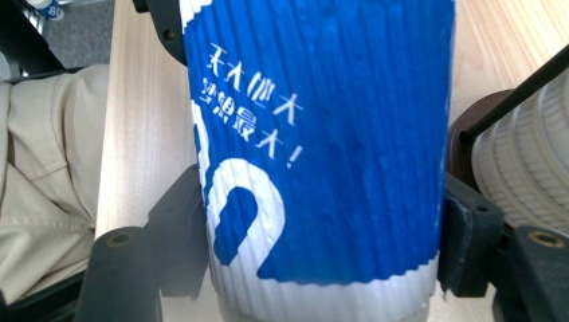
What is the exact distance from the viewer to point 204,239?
0.080m

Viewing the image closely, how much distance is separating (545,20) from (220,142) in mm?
264

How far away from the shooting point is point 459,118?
0.572ft

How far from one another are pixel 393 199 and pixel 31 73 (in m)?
0.554

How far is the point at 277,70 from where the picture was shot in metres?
0.053

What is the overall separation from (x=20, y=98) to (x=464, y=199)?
36.9 centimetres

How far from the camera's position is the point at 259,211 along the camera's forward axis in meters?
0.061

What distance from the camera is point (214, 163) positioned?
63 mm

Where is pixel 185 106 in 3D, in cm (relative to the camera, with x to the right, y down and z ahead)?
(-6.6, -3.6, 19.6)

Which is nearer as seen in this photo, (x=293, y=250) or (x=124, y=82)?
(x=293, y=250)

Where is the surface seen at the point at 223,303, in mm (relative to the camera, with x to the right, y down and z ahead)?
(-15, 36, 73)

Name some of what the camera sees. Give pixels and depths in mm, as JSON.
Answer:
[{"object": "cup", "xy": [321, 134], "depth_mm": 55}]

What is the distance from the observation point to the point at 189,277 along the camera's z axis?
75mm

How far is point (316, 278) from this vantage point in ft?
0.203

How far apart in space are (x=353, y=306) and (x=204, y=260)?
0.136 feet

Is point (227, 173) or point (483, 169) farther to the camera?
point (483, 169)

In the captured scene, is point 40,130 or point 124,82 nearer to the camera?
point 124,82

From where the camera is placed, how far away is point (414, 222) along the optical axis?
0.061m
